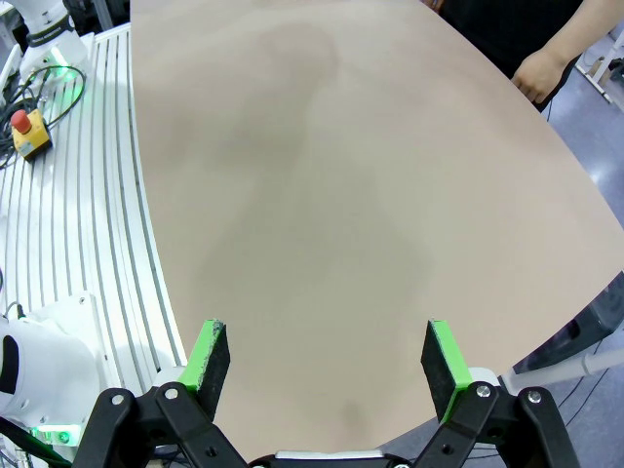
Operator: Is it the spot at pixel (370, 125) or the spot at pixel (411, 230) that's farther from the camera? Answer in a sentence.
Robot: That's the spot at pixel (370, 125).
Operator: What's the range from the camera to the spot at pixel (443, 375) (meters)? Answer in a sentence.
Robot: Its depth is about 0.108 meters.
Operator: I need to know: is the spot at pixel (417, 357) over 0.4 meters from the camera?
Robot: No.
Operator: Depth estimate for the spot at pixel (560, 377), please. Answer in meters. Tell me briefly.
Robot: Estimated at 0.801 meters.
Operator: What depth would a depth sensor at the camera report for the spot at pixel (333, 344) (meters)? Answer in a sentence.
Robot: Its depth is about 0.308 meters.
